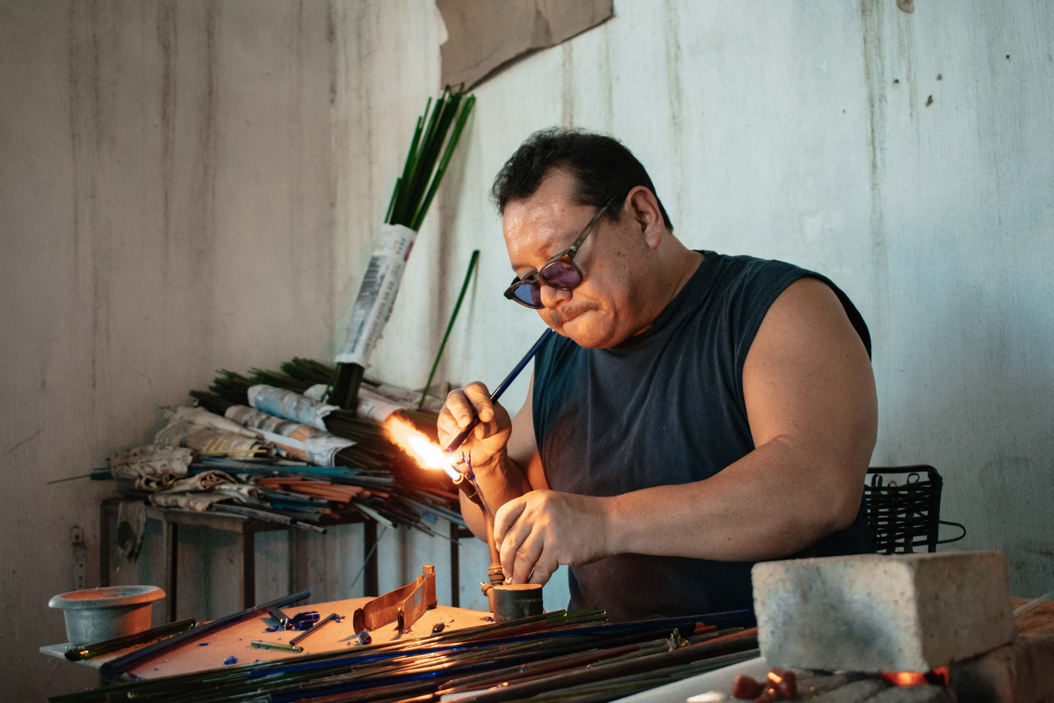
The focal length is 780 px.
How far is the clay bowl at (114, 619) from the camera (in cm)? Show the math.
Endpoints: (64, 615), (166, 594)
Physical size ≈ 23.1 cm
Size in pixels = √((166 - 64)² + (615 - 594)²) = 104 px
Distance = focal length · physical size / size in pixels = 780 · 23.1 / 104 = 173.2 cm
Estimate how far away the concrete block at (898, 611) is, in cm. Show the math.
Endpoints: (756, 617), (1013, 609)
Physical size ≈ 26.5 cm
Size in pixels = √((1013 - 756)² + (617 - 609)²) = 257 px
Distance = focal length · physical size / size in pixels = 780 · 26.5 / 257 = 80.4 cm
